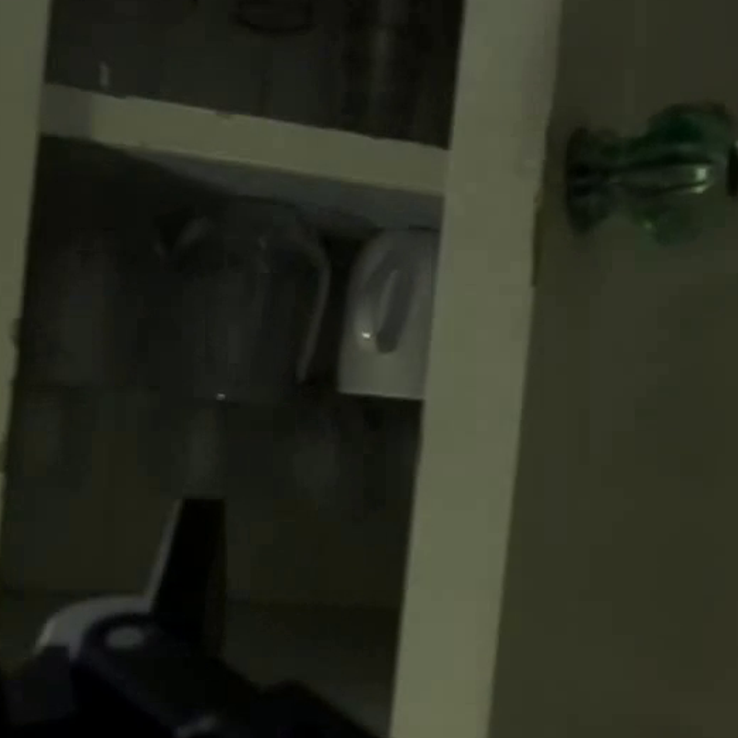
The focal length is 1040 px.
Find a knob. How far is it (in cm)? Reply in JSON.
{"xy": [656, 177], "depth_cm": 20.5}
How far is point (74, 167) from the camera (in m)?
0.490
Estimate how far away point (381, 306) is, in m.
0.588
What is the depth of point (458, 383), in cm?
21.3
